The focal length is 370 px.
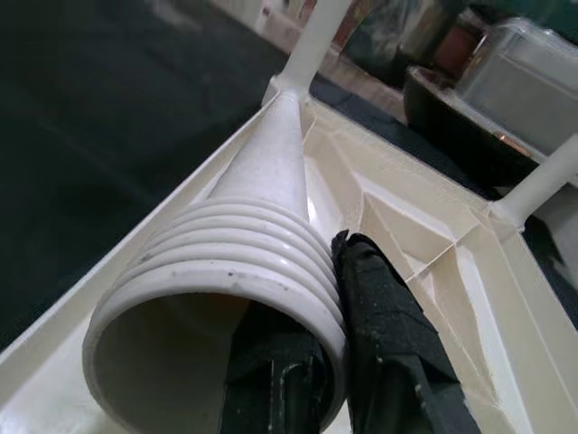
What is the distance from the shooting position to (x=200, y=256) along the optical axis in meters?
0.062

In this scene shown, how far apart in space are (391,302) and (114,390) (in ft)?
0.178

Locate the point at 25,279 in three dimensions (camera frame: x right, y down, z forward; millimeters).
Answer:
(-124, 32, 174)

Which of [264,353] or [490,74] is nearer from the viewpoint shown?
[264,353]

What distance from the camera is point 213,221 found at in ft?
0.237

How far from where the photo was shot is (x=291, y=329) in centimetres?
6.1

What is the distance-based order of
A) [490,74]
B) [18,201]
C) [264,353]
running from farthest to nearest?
[490,74], [18,201], [264,353]

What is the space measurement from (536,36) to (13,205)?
692 mm

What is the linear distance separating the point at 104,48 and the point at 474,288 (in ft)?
1.443

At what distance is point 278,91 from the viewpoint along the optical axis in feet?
1.334

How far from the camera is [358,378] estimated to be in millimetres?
62

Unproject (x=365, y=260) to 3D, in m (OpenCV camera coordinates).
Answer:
(0.017, 0.010, 0.079)

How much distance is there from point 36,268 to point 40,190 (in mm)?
58

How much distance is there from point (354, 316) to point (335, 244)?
0.031 meters

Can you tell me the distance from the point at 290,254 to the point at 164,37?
515 mm

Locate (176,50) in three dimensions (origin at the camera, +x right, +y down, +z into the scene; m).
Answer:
(-0.144, -0.213, 0.478)

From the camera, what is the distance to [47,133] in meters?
0.254

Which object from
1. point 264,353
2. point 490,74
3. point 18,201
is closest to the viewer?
point 264,353

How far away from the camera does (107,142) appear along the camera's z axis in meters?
0.278

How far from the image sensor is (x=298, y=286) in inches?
2.51

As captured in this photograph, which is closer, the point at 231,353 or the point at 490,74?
the point at 231,353

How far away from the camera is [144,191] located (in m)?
0.257
